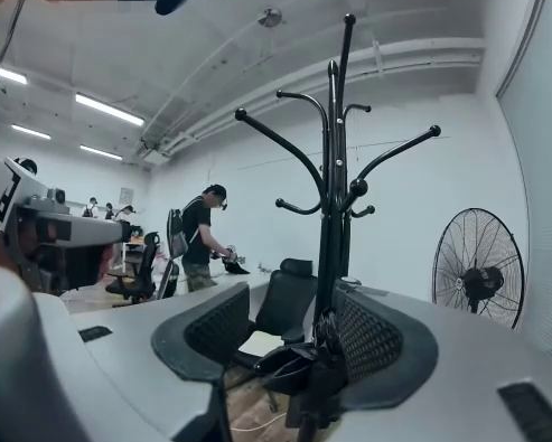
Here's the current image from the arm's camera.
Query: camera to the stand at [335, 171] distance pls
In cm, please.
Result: Estimated at 27.9 cm.
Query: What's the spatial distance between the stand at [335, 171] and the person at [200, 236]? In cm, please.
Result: Around 140.5 cm, point to point.
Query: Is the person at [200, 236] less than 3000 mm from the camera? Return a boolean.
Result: True
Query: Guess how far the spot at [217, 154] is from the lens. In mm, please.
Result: About 2793 mm.
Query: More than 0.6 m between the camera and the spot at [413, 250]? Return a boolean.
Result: True
